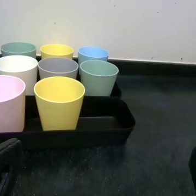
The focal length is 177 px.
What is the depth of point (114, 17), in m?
0.44
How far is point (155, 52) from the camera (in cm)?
51.2
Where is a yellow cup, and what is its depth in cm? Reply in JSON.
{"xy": [58, 102], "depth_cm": 22.6}
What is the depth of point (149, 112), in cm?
38.9
